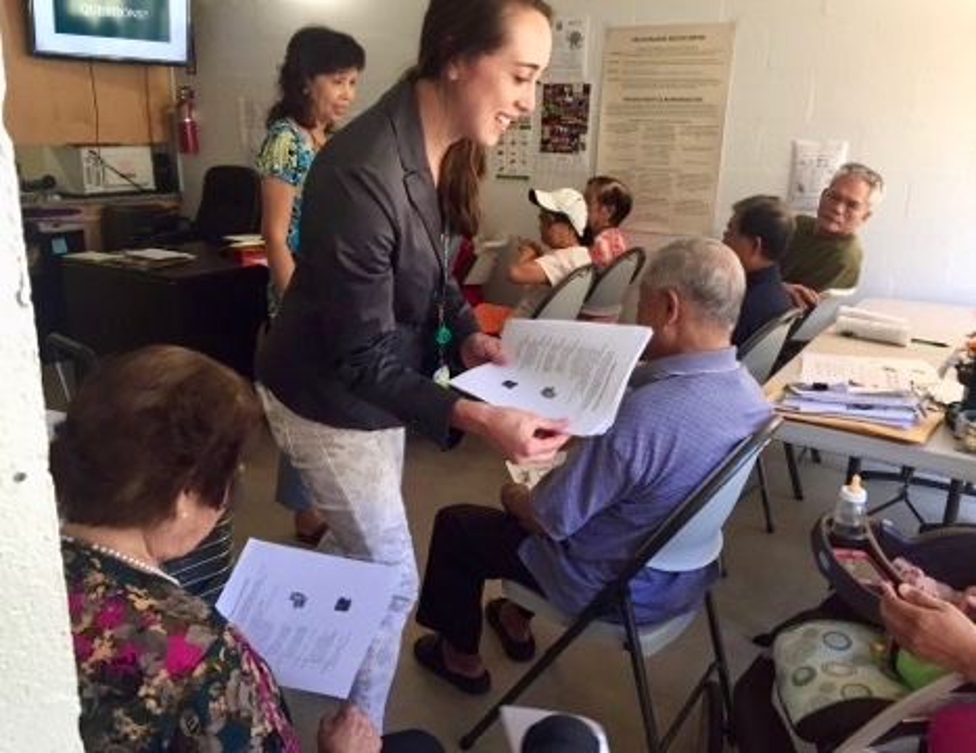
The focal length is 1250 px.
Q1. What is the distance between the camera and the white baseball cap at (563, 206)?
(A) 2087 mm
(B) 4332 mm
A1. B

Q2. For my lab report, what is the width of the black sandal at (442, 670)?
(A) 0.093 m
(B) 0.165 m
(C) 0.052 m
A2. A

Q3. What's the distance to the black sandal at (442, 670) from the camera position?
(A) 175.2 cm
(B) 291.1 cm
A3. B

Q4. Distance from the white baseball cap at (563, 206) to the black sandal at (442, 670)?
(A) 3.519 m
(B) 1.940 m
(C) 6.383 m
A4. B

